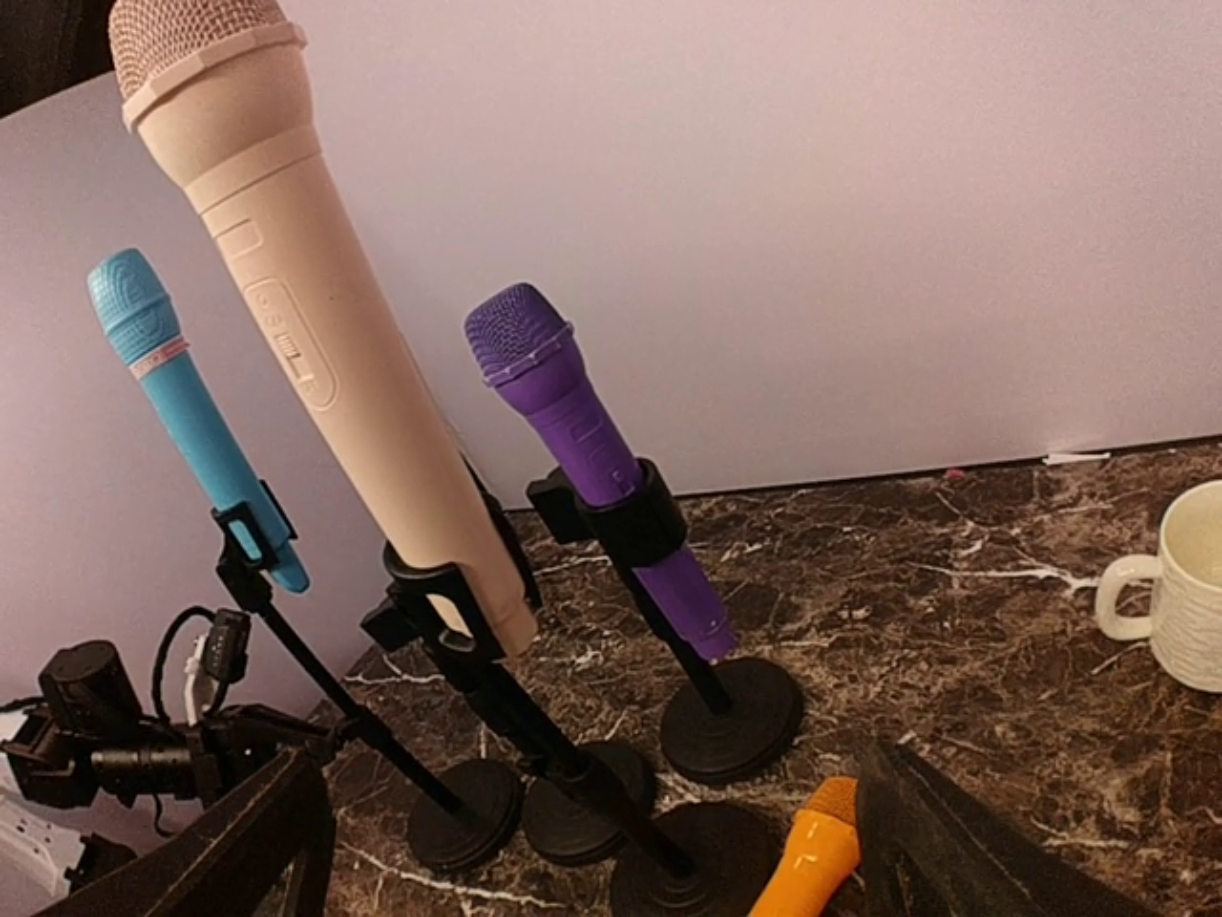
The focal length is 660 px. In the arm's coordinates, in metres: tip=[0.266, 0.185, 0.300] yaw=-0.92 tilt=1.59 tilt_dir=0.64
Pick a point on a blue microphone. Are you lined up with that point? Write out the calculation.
Blue microphone: at (134, 306)
Spot straight below the gripper: below the image
Offset right in the image ≈ -0.211 m
Offset up in the image ≈ 0.243 m
Image right, in the arm's axes = (cos(yaw), sin(yaw)) = (cos(-0.92), sin(-0.92)) = (0.606, -0.796)
Image up, in the arm's axes = (-sin(yaw), cos(yaw)) = (0.796, 0.606)
Move = offset right · image right + offset up · image up = -0.211 · (0.606, -0.796) + 0.243 · (0.796, 0.606) = (0.066, 0.315) m
Goal = tip + move = (0.266, 0.185) + (0.066, 0.315) = (0.332, 0.500) m
Length of the move = √(0.066² + 0.315²) = 0.322 m
Lined up (within 0.02 m)? 0.322 ≥ 0.02, so no
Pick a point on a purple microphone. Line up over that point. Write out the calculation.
Purple microphone: at (520, 339)
Spot straight below the gripper: below the image
Offset right in the image ≈ -0.023 m
Offset up in the image ≈ 0.220 m
Image right, in the arm's axes = (cos(yaw), sin(yaw)) = (cos(-0.92), sin(-0.92)) = (0.606, -0.796)
Image up, in the arm's axes = (-sin(yaw), cos(yaw)) = (0.796, 0.606)
Move = offset right · image right + offset up · image up = -0.023 · (0.606, -0.796) + 0.220 · (0.796, 0.606) = (0.161, 0.152) m
Goal = tip + move = (0.266, 0.185) + (0.161, 0.152) = (0.427, 0.337) m
Length of the move = √(0.161² + 0.152²) = 0.221 m
Lined up to begin with (within 0.02 m)? 0.221 ≥ 0.02, so no
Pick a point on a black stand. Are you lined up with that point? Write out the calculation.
Black stand: at (732, 721)
Spot straight below the gripper: below the image
Offset right in the image ≈ -0.035 m
Offset up in the image ≈ 0.256 m
Image right, in the arm's axes = (cos(yaw), sin(yaw)) = (cos(-0.92), sin(-0.92)) = (0.606, -0.796)
Image up, in the arm's axes = (-sin(yaw), cos(yaw)) = (0.796, 0.606)
Move = offset right · image right + offset up · image up = -0.035 · (0.606, -0.796) + 0.256 · (0.796, 0.606) = (0.183, 0.183) m
Goal = tip + move = (0.266, 0.185) + (0.183, 0.183) = (0.449, 0.368) m
Length of the move = √(0.183² + 0.183²) = 0.259 m
Lined up (within 0.02 m)? 0.259 ≥ 0.02, so no
